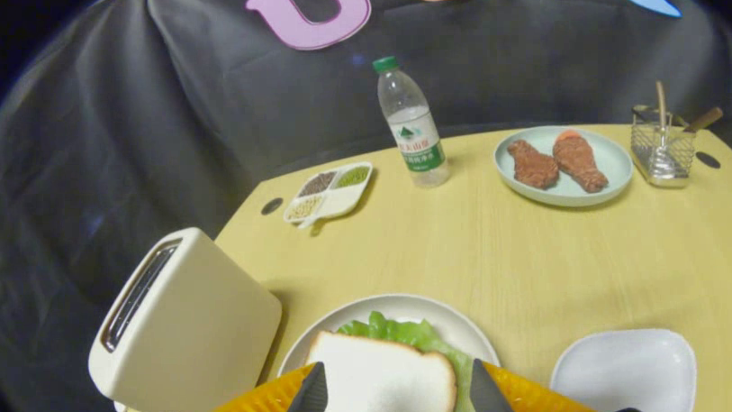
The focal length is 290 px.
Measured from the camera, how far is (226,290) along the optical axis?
26.1 cm

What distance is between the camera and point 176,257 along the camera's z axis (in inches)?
8.84

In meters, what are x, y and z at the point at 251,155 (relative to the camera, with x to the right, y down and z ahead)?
(-0.331, -0.177, 0.802)

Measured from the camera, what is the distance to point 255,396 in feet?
0.296

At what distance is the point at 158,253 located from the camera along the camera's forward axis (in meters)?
0.270

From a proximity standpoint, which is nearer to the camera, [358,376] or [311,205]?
[358,376]

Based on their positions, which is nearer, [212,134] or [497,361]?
[497,361]

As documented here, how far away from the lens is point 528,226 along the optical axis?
30.2 centimetres

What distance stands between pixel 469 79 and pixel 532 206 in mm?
374

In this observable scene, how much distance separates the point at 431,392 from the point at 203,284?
8.92 inches

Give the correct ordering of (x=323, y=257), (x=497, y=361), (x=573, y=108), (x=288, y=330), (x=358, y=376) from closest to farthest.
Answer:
1. (x=497, y=361)
2. (x=358, y=376)
3. (x=288, y=330)
4. (x=323, y=257)
5. (x=573, y=108)

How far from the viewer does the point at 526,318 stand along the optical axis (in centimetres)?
21.2

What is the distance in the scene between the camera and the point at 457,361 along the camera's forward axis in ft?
0.625

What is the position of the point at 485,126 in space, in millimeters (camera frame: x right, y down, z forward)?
(257, -213, 602)

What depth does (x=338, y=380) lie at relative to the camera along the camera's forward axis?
0.200m

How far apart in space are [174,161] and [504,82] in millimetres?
836

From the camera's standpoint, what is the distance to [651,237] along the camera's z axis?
0.210m

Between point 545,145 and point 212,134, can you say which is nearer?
point 545,145

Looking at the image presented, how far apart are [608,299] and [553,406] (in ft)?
0.629

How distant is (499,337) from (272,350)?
0.821 feet

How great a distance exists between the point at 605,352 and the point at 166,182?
36.97 inches

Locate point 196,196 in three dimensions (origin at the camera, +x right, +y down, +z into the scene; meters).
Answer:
(-0.485, -0.054, 0.748)

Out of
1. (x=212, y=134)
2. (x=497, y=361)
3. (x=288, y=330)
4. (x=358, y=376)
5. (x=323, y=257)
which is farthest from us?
(x=212, y=134)
